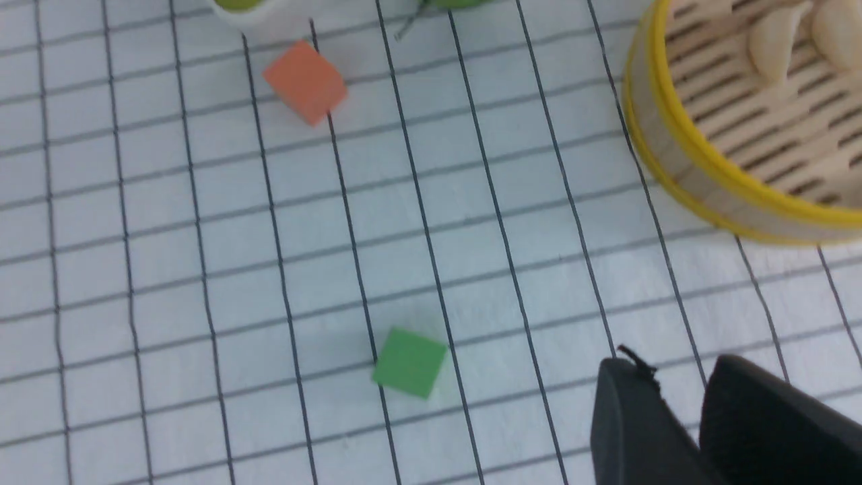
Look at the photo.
0.08 m of clearance, enough for the small green foam cube at <411, 356>? (Y/N)
=> Y
Work out how far the small green foam cube at <411, 356> is from the camera's viewpoint. Measure in m. Use a full sentence.
=> From where the picture was taken, the small green foam cube at <411, 356> is about 0.340 m away.
